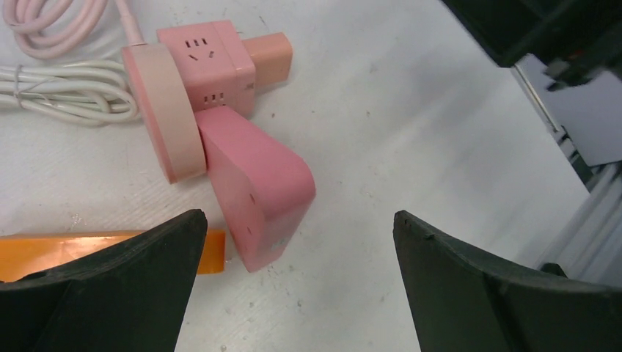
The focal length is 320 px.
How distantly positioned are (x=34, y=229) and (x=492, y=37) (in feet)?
1.106

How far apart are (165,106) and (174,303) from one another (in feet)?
0.406

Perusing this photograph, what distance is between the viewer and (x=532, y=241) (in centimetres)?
40.3

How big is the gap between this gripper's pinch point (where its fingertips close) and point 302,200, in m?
0.013

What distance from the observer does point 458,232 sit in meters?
0.368

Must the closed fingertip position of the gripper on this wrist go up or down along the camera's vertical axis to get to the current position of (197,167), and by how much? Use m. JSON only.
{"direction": "up", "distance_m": 0.026}

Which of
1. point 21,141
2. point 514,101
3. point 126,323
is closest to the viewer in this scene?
point 126,323

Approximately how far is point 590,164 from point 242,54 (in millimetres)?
562

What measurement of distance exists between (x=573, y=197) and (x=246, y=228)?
1.537ft

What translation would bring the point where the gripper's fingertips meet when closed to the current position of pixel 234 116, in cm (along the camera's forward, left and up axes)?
(6.7, 4.6, 6.0)

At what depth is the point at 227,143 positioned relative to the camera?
0.183 metres

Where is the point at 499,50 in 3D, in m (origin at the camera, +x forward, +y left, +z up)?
(0.150, -0.091, 0.061)

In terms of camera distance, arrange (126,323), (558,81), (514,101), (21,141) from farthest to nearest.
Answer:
(514,101) → (21,141) → (558,81) → (126,323)

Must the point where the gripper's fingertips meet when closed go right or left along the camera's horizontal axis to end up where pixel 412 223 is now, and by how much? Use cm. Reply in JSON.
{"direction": "right", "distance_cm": 4.5}

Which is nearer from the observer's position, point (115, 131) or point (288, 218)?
point (288, 218)

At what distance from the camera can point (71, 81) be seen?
23.4cm

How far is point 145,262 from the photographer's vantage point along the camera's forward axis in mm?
97

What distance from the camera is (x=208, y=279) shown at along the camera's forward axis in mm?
282

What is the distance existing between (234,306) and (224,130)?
0.556ft

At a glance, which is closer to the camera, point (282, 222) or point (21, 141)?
point (282, 222)

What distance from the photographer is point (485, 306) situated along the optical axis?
0.069m

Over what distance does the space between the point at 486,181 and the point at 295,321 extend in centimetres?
28.2

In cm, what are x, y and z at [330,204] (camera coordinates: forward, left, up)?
(32.4, -2.2, -2.5)

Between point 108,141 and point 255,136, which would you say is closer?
point 255,136

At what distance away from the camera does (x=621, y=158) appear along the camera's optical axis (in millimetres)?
462

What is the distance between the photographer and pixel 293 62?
33.0 cm

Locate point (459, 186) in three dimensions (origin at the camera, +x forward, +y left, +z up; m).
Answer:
(0.376, -0.179, -0.008)
